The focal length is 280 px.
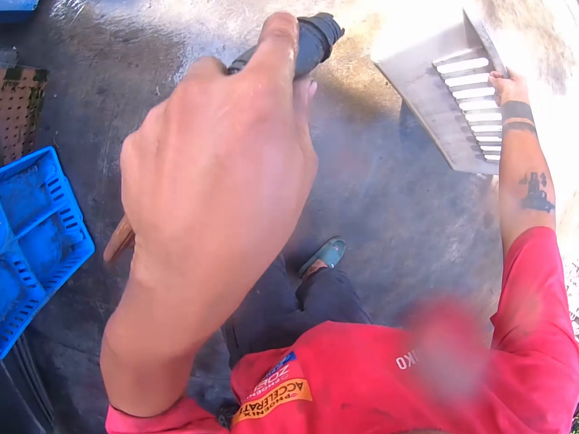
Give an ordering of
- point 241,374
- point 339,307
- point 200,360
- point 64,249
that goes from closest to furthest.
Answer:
point 241,374
point 339,307
point 64,249
point 200,360

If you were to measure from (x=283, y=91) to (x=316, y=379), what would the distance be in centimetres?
26.6

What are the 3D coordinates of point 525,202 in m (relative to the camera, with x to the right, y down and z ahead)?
(0.294, -0.019, 0.248)

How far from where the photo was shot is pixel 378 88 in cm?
98.4

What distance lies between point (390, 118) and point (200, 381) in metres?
1.680

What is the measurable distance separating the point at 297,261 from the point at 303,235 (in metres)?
0.127

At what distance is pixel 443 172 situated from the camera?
1.242 meters

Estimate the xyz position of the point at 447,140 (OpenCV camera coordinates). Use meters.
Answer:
(0.460, -0.224, 0.681)

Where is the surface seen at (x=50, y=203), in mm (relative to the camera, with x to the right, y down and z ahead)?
(-965, -56, 793)

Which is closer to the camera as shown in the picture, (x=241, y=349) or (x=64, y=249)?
(x=241, y=349)

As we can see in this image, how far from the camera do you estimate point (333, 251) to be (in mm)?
1223

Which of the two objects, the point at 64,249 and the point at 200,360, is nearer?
the point at 64,249

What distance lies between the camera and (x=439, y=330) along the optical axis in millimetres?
1806

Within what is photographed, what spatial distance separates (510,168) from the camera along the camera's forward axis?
0.915 ft

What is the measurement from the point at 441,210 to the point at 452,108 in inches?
35.60

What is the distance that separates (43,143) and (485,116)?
1466 mm

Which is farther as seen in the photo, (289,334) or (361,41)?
(361,41)

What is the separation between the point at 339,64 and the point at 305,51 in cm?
90.5

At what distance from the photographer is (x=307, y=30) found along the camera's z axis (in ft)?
0.438

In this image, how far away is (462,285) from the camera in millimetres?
1661

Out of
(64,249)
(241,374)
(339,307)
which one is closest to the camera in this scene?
(241,374)

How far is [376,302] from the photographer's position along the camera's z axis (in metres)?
1.445

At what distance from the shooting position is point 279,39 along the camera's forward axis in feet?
0.344
